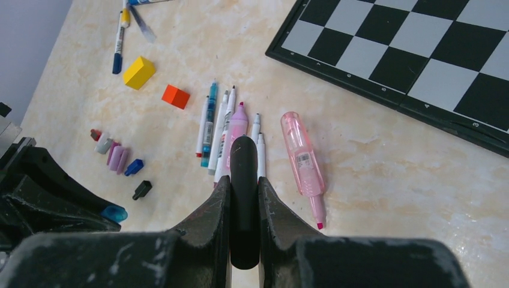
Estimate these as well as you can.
Check whether the width of the pink translucent marker at (306, 173) is under 0.4 inches.
No
I want to know how far the orange-red cube at (175, 96) is from the camera. Report lengths in inches. Just the number.
14.3
Along whichever side is longest, how long is the pink translucent marker at (306, 173)? Report lengths in inches. Just the number.
4.5
How long would the yellow block at (138, 73) be if I held it up to a ruler? Report lengths in inches. Just the number.
2.2
Which is the closer of the two, the pink translucent marker at (306, 173) or the yellow block at (138, 73)?
pink translucent marker
